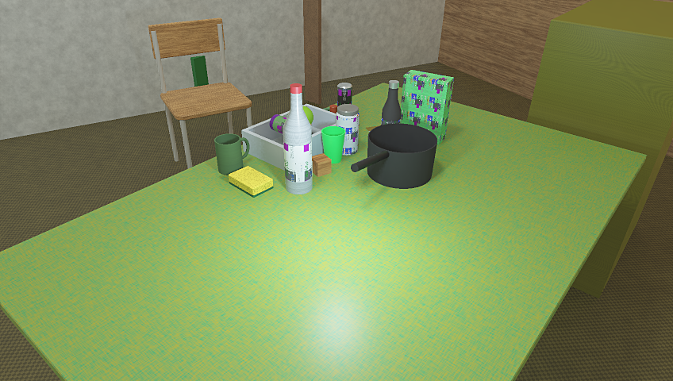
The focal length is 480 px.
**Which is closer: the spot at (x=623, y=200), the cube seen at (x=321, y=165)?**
the cube seen at (x=321, y=165)

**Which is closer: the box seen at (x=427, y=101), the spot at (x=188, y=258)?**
the spot at (x=188, y=258)

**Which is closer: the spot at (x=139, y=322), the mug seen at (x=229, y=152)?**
the spot at (x=139, y=322)

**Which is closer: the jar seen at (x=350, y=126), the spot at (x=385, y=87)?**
the jar seen at (x=350, y=126)

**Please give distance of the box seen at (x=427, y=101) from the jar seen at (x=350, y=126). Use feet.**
0.9 ft

